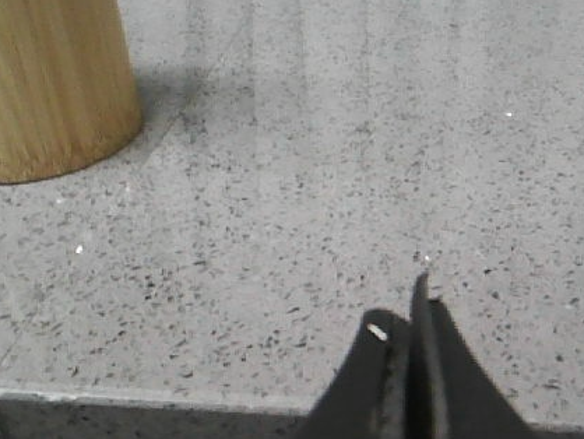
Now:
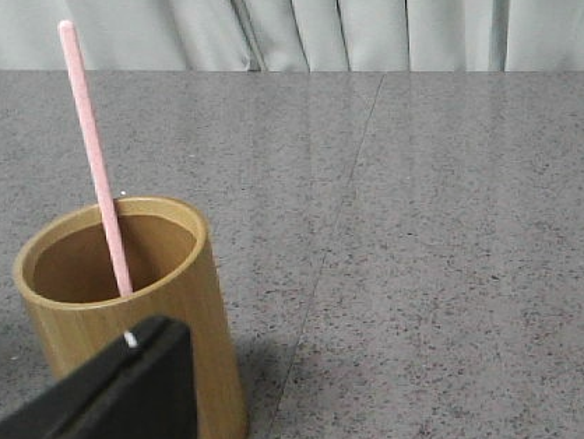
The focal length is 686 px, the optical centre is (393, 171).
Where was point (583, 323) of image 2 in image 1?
[556, 56]
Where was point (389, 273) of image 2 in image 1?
[329, 22]
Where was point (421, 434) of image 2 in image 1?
[358, 132]
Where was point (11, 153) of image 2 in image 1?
out of view
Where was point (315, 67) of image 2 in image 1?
out of view
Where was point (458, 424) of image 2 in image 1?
[405, 125]
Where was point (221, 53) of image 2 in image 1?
out of view
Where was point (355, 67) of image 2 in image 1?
out of view
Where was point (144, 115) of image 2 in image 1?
out of view
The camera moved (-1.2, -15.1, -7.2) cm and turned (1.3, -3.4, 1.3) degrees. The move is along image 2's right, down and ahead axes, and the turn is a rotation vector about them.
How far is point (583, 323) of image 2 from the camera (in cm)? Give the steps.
In image 1: (556, 56)
Lens distortion: small
Without the rotation = (556, 56) rotated by (-1.3, 3.4, -1.3) degrees = (596, 66)
Shift in y = 66 - 323 = -257 px
Pixels from centre = 66 - 171 = -105 px
Depth = (focal length * move down - pixels from centre * move ahead) / shift = (686 * (-15.1) - (-105) * (-7.2)) / (-257) = (-10358.6 - 756) / (-257) = -11114.6 / (-257) = 43.2 cm
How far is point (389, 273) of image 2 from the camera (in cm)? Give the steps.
In image 1: (329, 22)
Lens distortion: small
Without the rotation = (329, 22) rotated by (-1.3, 3.4, -1.3) degrees = (367, 40)
Shift in y = 40 - 273 = -233 px
Pixels from centre = 40 - 171 = -131 px
Depth = (focal length * move down - pixels from centre * move ahead) / shift = (686 * (-15.1) - (-131) * (-7.2)) / (-233) = (-10358.6 - 943.2) / (-233) = -11301.8 / (-233) = 48.5 cm
